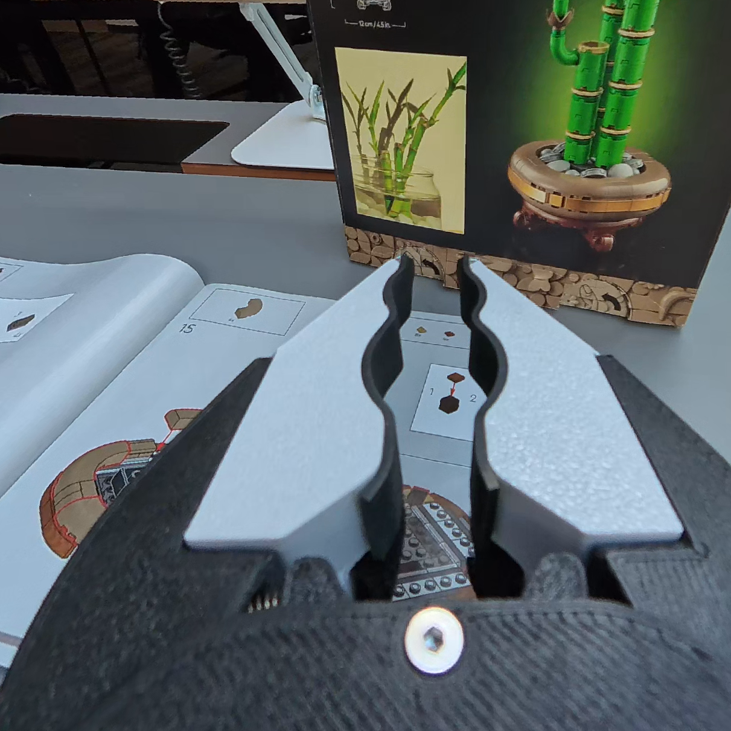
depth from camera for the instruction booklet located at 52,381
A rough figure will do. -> 9 in
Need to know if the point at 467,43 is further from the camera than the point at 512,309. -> yep
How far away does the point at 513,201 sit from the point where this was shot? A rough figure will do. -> 8 in
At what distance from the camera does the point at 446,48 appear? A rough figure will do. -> 7 in
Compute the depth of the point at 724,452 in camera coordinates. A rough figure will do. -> 7 in
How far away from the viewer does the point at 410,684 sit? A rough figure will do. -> 2 in
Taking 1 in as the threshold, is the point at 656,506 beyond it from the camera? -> yep
